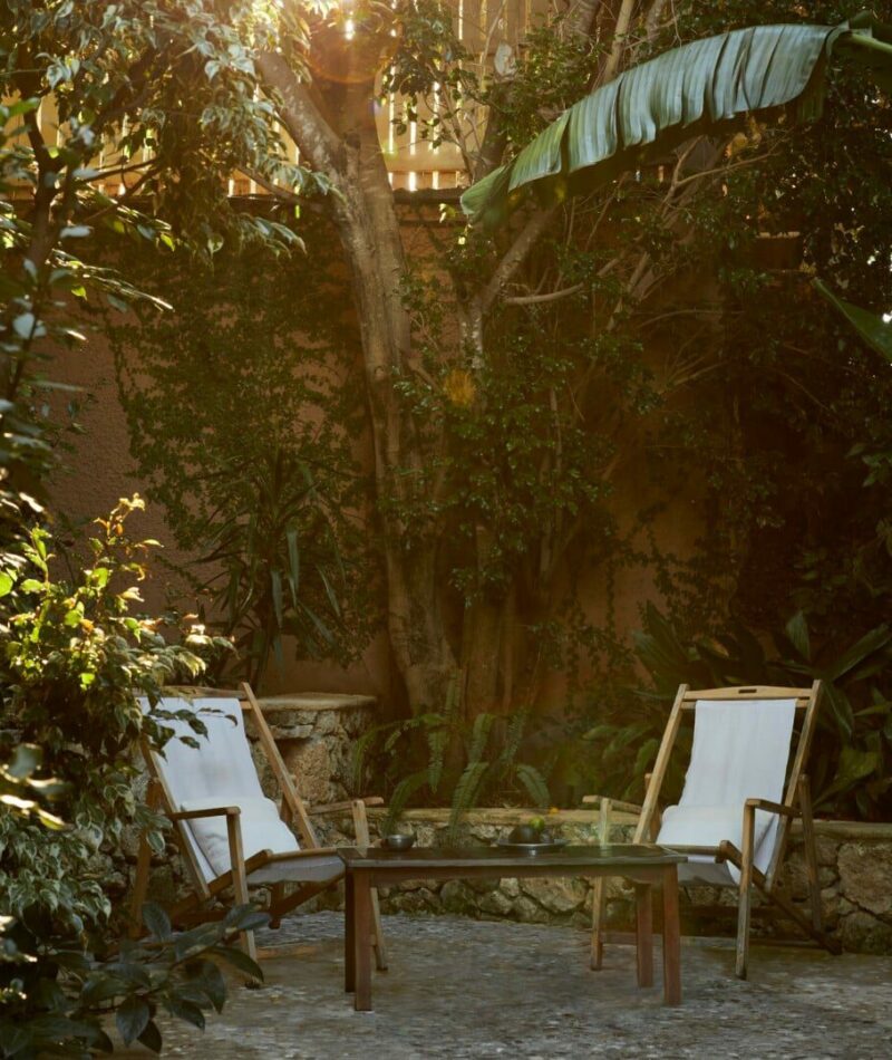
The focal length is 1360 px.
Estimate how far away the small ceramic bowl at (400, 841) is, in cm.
427.3
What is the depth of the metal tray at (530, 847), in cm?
420.3
